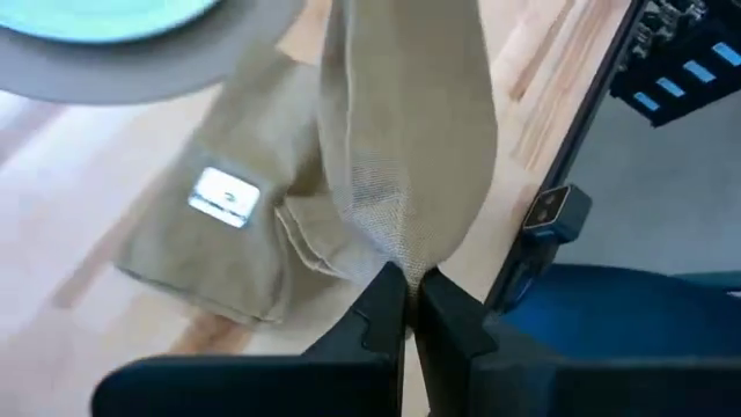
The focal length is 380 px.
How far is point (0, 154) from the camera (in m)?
0.284
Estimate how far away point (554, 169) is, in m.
0.391
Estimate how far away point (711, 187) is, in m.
1.351
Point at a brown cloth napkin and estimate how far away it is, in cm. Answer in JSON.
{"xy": [305, 145], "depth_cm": 33.1}
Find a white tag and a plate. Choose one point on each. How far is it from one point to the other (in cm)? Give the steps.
White tag: at (225, 197), depth ≈ 31.3 cm
Plate: at (71, 21), depth ≈ 30.9 cm
Offset across the image ≈ 19.4 cm
Depth offset = 31.3 − 30.9 = 0.4 cm
Straight-line distance = √(offset across the image² + depth offset²) = √(19.4² + 0.4²) = 19.4 cm
